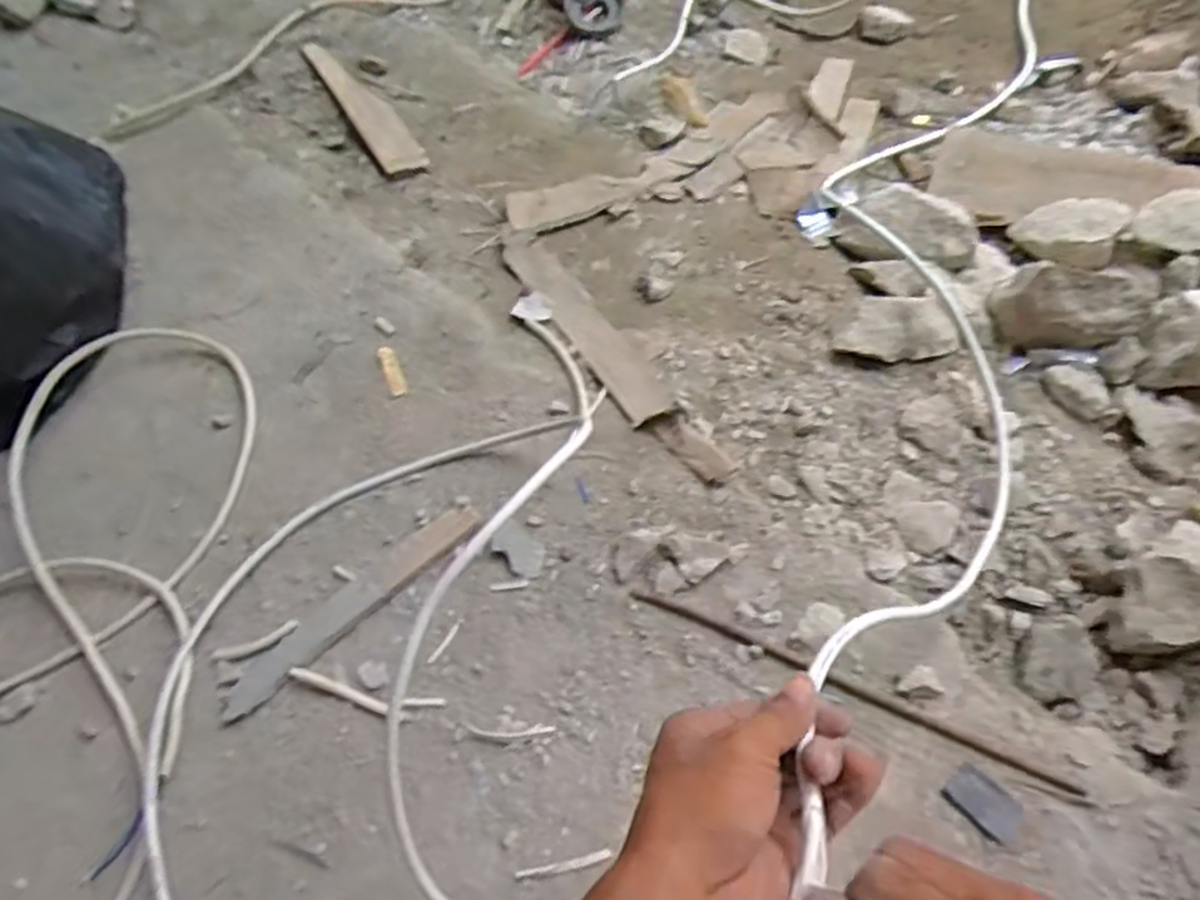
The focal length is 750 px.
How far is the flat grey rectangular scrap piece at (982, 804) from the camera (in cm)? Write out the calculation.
Opposite edges: (951, 775), (1017, 835)
Actual span ≈ 6.5 cm
Span in the image = √((1017 - 951)² + (835 - 775)²) = 89 px
Distance = focal length × actual span / span in the image = 750 × 6.5 / 89 = 54.8 cm
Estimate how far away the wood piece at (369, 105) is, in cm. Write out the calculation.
Opposite edges: (313, 42), (408, 174)
Actual span ≈ 21.3 cm
Span in the image = √((408 - 313)² + (174 - 42)²) = 163 px
Distance = focal length × actual span / span in the image = 750 × 21.3 / 163 = 98.0 cm
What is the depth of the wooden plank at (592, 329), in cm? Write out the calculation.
Opposite edges: (518, 239), (660, 416)
Actual span ≈ 23.7 cm
Span in the image = √((660 - 518)² + (416 - 239)²) = 227 px
Distance = focal length × actual span / span in the image = 750 × 23.7 / 227 = 78.3 cm
